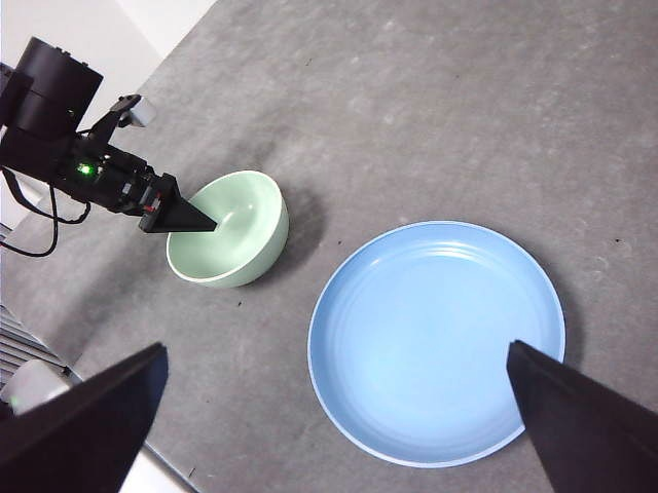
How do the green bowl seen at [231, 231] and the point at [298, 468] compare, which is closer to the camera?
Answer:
Closer: the point at [298, 468]
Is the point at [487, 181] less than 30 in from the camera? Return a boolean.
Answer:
True
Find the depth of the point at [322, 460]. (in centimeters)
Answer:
It's roughly 36.2 cm from the lens.
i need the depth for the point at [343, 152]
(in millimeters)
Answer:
Around 534 mm.
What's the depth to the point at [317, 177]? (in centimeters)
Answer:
The point at [317, 177] sits about 52.8 cm away.
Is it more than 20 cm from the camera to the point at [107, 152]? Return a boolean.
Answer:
True
